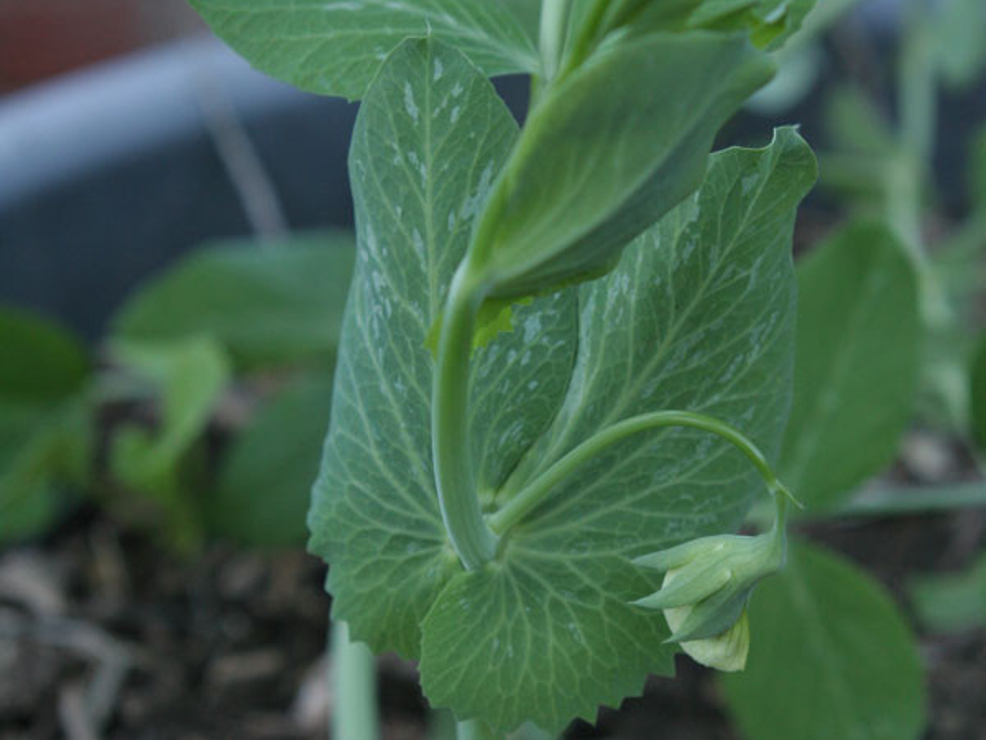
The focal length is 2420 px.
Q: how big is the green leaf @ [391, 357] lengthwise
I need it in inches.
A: 2.4 inches
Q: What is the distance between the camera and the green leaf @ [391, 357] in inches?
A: 9.7 inches
